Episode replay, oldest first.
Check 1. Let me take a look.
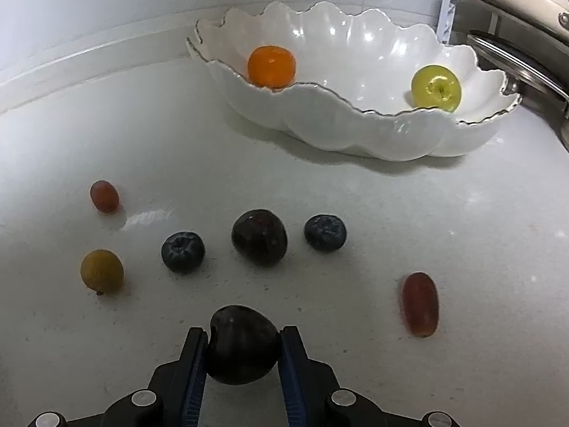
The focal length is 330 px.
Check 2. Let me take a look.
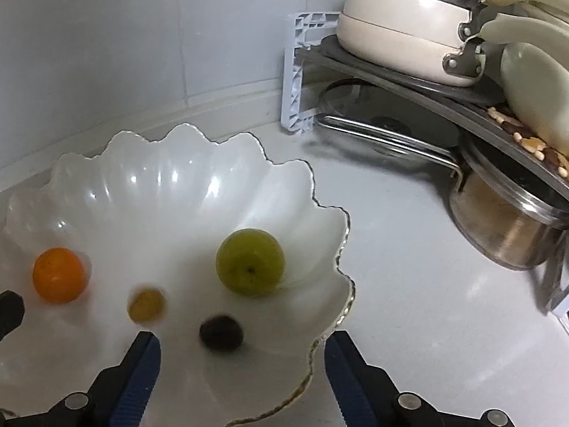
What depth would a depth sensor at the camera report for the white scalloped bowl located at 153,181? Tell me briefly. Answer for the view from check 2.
The white scalloped bowl located at 153,181 is at a depth of 29.4 cm.
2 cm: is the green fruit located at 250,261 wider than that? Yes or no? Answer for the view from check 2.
yes
